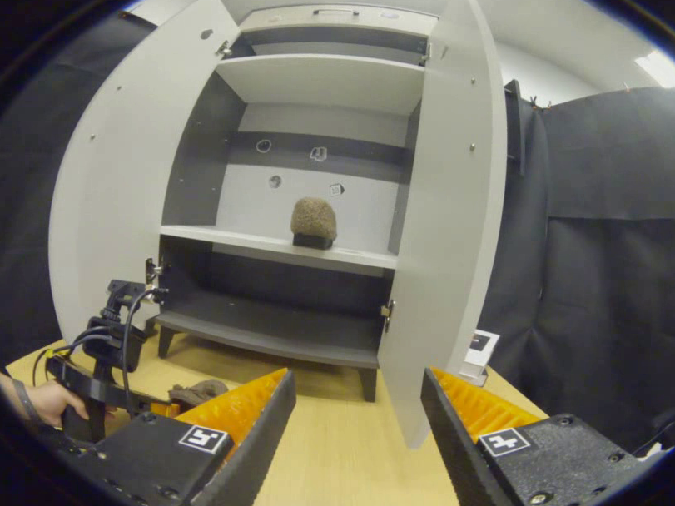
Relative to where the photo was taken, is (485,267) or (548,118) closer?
(485,267)

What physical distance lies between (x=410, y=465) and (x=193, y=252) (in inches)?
26.72

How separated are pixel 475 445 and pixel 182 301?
639mm

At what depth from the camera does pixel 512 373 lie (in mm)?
925

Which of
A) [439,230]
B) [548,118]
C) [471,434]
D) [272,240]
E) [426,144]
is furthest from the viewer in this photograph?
[548,118]

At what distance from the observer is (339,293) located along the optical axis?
2.251 ft

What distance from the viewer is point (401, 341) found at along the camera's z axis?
1.067 feet

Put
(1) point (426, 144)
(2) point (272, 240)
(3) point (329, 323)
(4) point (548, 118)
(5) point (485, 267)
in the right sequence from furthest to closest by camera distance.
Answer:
(4) point (548, 118) → (3) point (329, 323) → (2) point (272, 240) → (1) point (426, 144) → (5) point (485, 267)

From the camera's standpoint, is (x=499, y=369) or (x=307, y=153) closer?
(x=307, y=153)

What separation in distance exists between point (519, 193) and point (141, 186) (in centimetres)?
122.7

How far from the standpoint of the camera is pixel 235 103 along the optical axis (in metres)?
0.600

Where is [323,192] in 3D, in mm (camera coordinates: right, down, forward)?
(-39, -183, 696)

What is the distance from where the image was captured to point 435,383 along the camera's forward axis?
4.51 inches

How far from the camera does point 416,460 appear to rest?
0.271m

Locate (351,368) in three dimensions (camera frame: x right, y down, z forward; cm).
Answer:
(2.9, 30.4, 56.9)

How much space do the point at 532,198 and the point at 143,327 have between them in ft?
4.705

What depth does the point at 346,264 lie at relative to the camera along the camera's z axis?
0.678 m

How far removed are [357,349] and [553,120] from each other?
1.412 m

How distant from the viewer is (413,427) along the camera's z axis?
20.8 centimetres

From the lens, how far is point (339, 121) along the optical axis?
0.665 meters

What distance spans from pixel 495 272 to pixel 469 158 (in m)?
0.902

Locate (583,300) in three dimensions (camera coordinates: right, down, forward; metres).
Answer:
(0.943, 0.190, 0.680)

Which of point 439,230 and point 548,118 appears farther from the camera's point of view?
point 548,118
